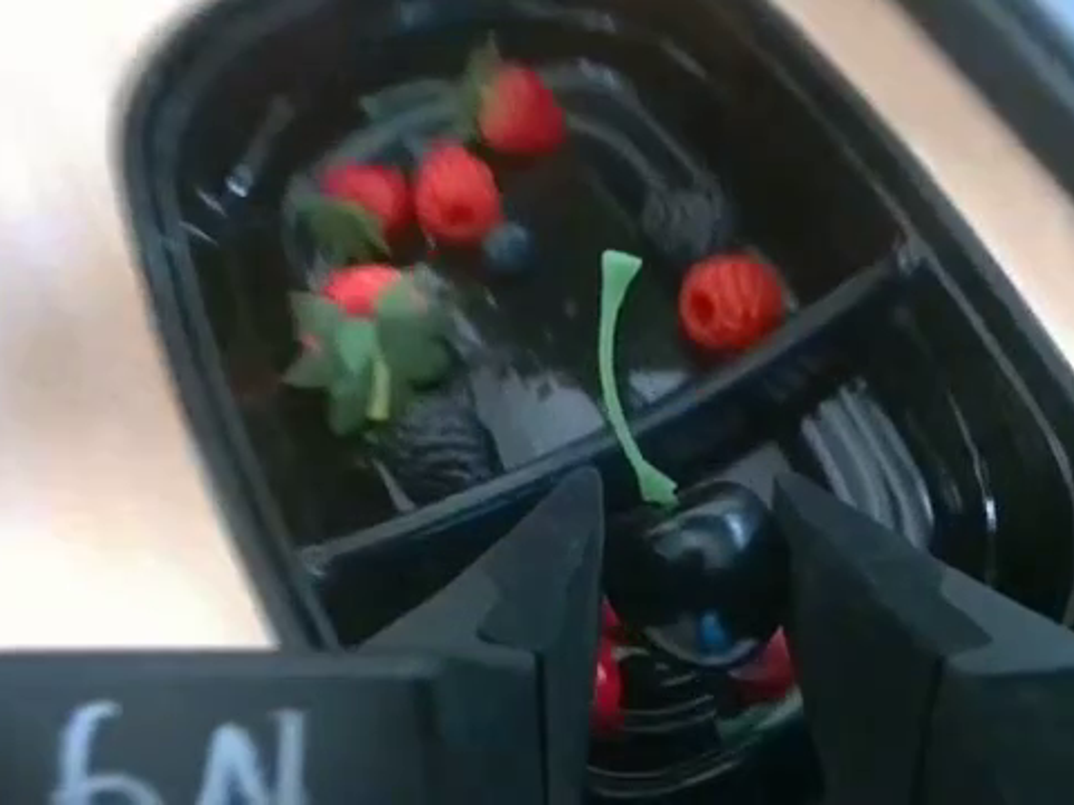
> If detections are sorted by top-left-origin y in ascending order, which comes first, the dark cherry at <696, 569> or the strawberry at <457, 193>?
The strawberry
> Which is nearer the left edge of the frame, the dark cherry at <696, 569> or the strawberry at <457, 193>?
The strawberry
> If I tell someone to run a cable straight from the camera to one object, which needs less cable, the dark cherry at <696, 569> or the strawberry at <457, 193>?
The dark cherry
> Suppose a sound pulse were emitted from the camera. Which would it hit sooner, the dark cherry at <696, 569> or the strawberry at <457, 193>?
The dark cherry
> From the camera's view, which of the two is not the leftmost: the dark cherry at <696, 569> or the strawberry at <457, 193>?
The dark cherry
